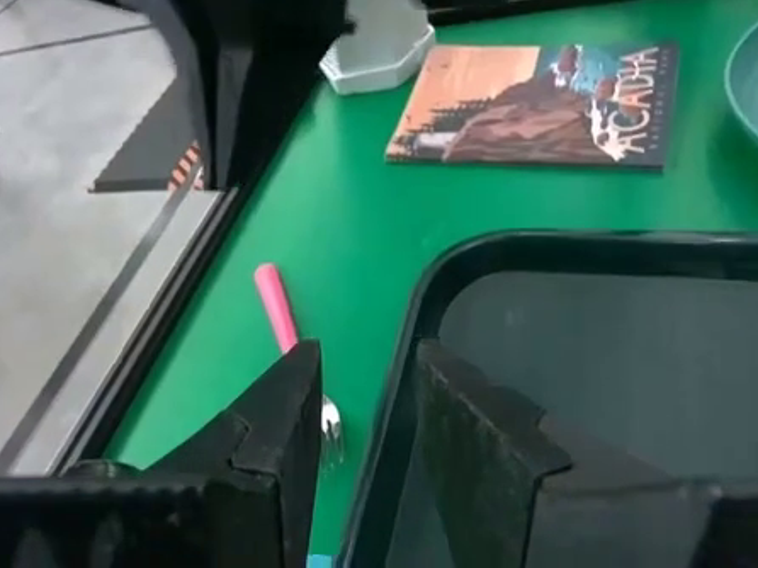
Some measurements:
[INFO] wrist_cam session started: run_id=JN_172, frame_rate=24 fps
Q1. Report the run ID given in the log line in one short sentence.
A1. The run ID is JN_172.

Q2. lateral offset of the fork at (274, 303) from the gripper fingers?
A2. left 4.4cm

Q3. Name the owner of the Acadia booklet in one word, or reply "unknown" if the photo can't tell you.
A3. Unknown

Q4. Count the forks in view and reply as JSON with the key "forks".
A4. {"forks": 1}

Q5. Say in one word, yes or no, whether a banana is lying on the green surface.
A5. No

